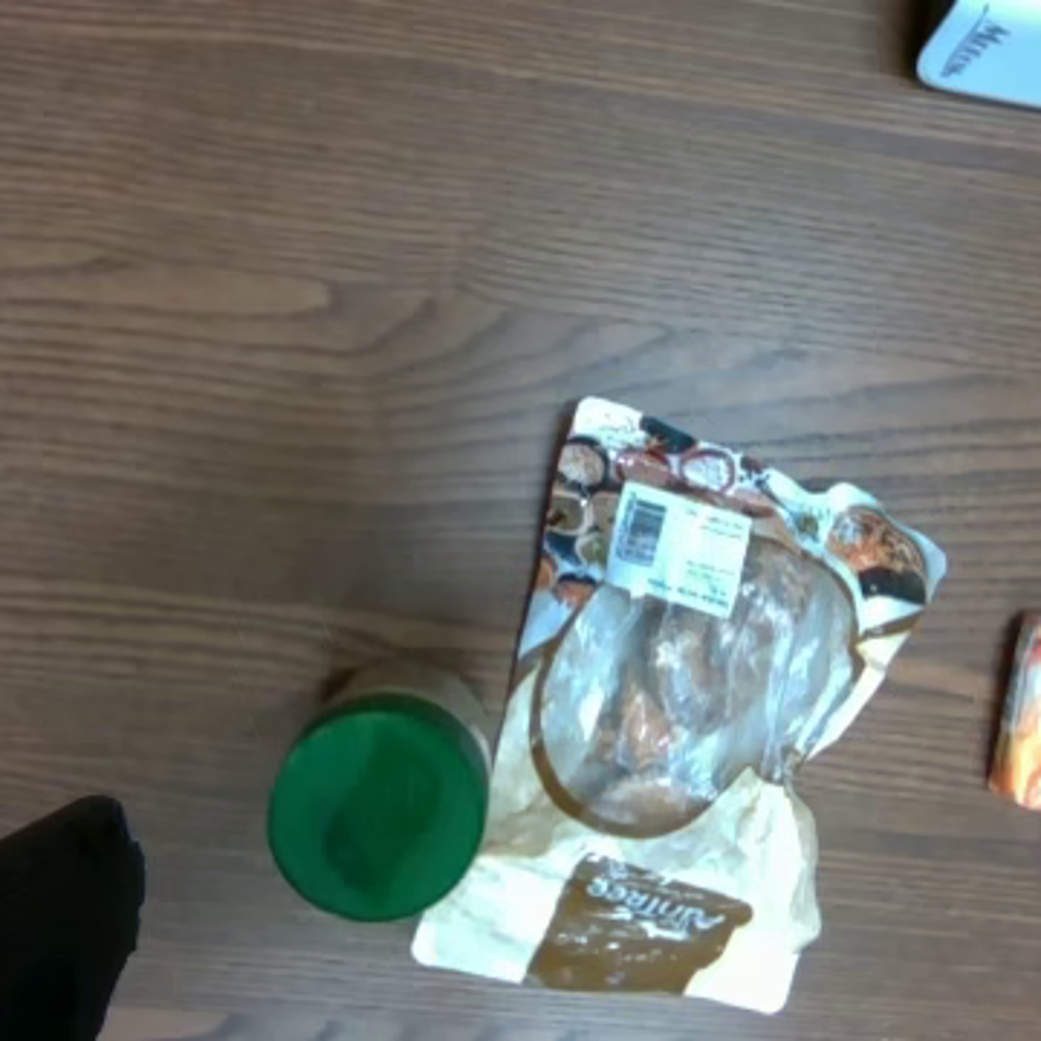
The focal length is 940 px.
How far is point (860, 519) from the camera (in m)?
0.359
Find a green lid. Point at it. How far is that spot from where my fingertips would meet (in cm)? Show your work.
Where the fingertips would meet: at (593, 855), depth ≈ 9.5 cm
Green lid: at (383, 779), depth ≈ 28.2 cm
Ahead = object depth − fingertip depth = 28.2 − 9.5 = 18.7 cm
Right of the fingertips ≈ -6.5 cm
Down from the fingertips ≈ 4.3 cm
Distance = √(ahead² + right² + down²) = √(18.7² + (-6.5)² + 4.3²) = 20.3 cm
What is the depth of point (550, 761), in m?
0.355
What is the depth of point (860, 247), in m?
0.379
